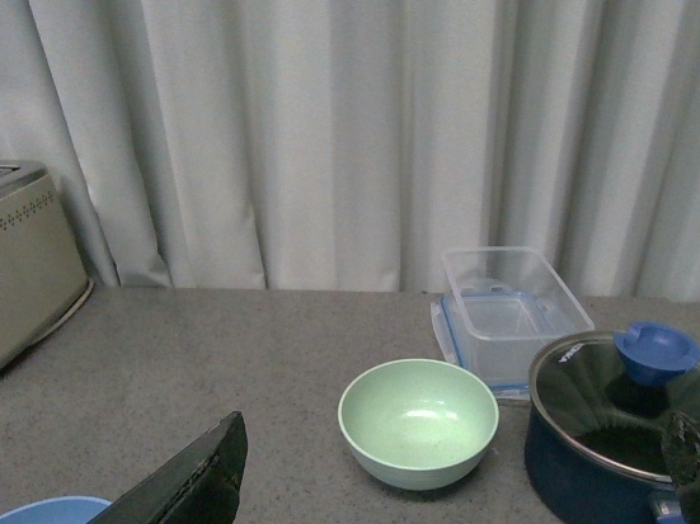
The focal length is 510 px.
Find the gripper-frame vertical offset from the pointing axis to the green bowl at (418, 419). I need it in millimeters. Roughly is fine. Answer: 257 mm down
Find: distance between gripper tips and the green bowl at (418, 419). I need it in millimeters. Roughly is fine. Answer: 384 mm
